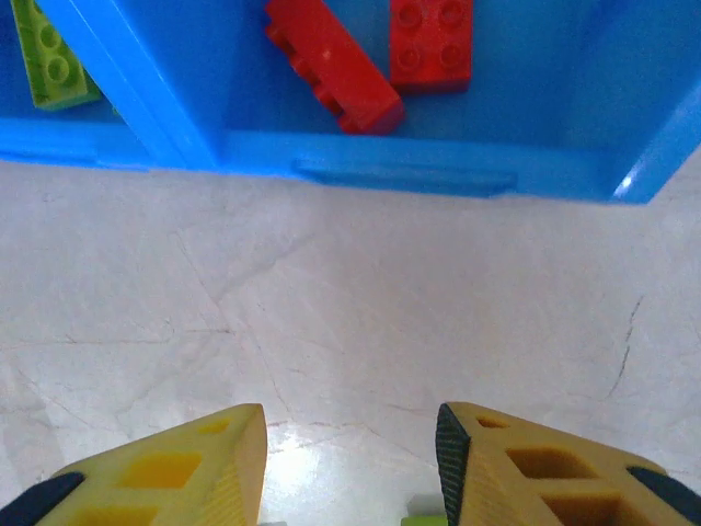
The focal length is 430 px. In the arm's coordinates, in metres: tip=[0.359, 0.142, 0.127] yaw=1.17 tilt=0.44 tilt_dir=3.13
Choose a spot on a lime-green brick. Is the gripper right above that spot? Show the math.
Lime-green brick: at (59, 81)
Where the gripper would land: (393, 325)
Offset right in the image ~ -0.161 m
Offset up in the image ~ 0.121 m
Image right, in the arm's axes = (cos(yaw), sin(yaw)) = (cos(1.17), sin(1.17)) = (0.390, 0.921)
Image up, in the arm's axes = (-sin(yaw), cos(yaw)) = (-0.921, 0.390)
Move = offset right * image right + offset up * image up = -0.161 * (0.390, 0.921) + 0.121 * (-0.921, 0.390) = (-0.174, -0.101) m
New position = tip + move = (0.359, 0.142) + (-0.174, -0.101) = (0.185, 0.041) m
Distance to move = sqrt((-0.174)**2 + (-0.101)**2) = 0.201 m
Lined up (within 0.02 m)? 0.201 >= 0.02, so no
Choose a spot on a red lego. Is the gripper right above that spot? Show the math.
Red lego: at (324, 55)
Where the gripper would land: (393, 325)
Offset right in the image ~ -0.023 m
Offset up in the image ~ 0.113 m
Image right, in the arm's axes = (cos(yaw), sin(yaw)) = (cos(1.17), sin(1.17)) = (0.390, 0.921)
Image up, in the arm's axes = (-sin(yaw), cos(yaw)) = (-0.921, 0.390)
Move = offset right * image right + offset up * image up = -0.023 * (0.390, 0.921) + 0.113 * (-0.921, 0.390) = (-0.113, 0.023) m
New position = tip + move = (0.359, 0.142) + (-0.113, 0.023) = (0.246, 0.165) m
Distance to move = sqrt((-0.113)**2 + 0.023**2) = 0.115 m
Lined up (within 0.02 m)? 0.115 >= 0.02, so no
